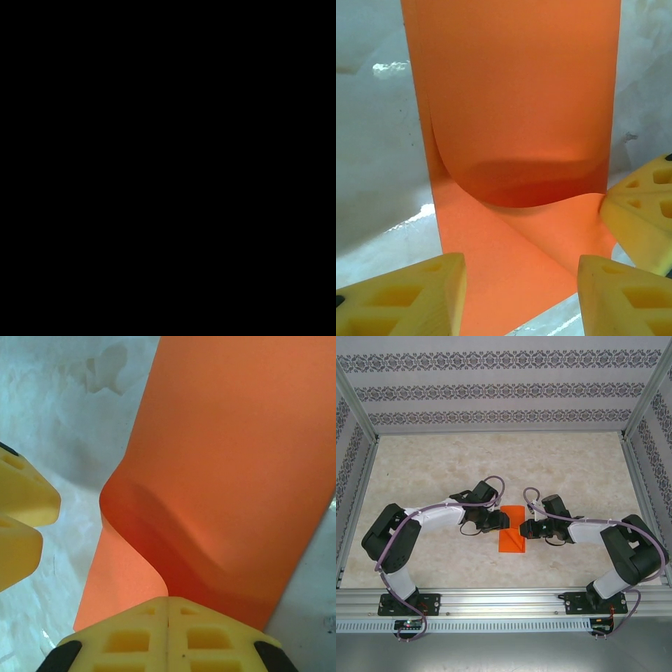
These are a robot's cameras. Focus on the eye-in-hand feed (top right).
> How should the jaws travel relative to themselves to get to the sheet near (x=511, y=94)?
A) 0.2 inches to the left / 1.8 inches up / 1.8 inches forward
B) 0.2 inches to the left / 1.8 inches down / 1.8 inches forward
A) 0.2 inches to the left / 1.8 inches up / 1.8 inches forward
